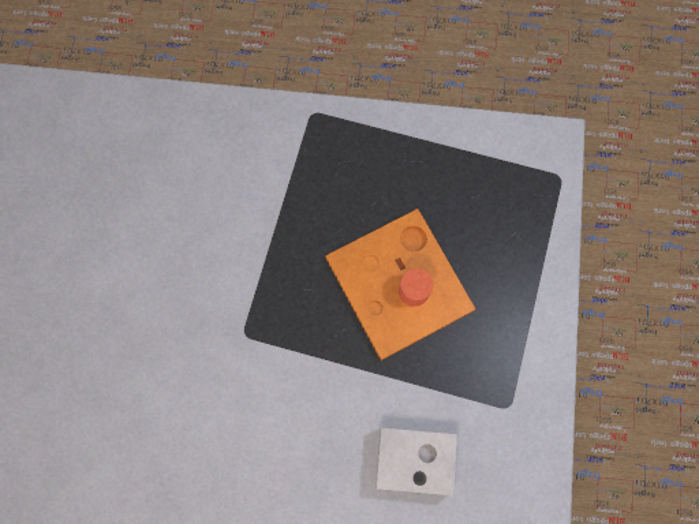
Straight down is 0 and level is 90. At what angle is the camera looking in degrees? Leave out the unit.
13
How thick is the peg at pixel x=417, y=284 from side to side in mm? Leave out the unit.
39
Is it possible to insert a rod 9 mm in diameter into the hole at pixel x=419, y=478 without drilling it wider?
Yes
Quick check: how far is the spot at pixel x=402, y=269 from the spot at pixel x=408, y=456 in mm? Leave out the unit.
236
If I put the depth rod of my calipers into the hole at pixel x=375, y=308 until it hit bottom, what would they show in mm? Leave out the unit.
7
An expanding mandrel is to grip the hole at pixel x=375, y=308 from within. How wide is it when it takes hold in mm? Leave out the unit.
19
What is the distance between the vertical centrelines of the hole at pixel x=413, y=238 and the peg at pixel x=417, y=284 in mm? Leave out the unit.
69
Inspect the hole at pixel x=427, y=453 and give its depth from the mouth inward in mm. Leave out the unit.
14
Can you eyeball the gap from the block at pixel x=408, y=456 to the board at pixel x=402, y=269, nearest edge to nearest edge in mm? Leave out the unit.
83
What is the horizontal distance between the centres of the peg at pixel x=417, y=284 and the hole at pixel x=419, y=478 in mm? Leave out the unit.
227
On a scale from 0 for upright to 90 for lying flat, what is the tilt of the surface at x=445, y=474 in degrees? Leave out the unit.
90
